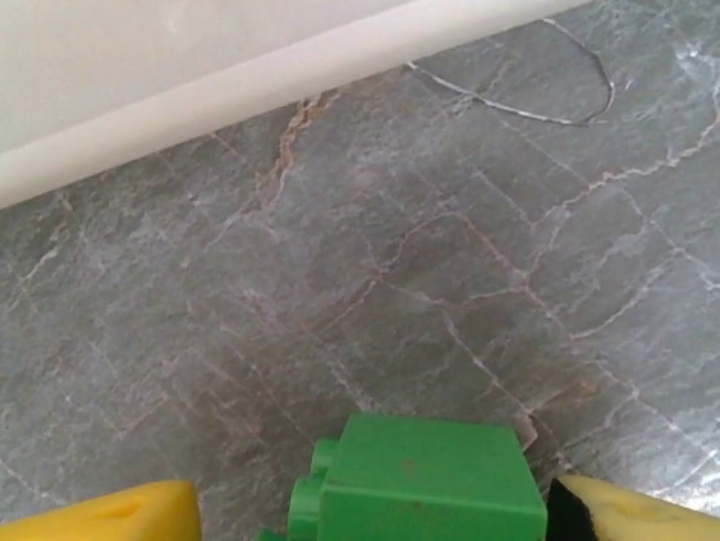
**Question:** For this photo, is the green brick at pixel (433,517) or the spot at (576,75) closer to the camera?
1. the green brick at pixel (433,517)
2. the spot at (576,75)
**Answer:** 1

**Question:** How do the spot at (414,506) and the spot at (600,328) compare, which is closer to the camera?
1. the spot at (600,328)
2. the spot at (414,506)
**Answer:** 2

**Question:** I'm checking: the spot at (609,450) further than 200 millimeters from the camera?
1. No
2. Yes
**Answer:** 1

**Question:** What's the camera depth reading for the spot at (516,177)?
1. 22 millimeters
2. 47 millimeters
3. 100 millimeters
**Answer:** 3

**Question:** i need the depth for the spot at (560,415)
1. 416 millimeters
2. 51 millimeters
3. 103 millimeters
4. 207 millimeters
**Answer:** 3

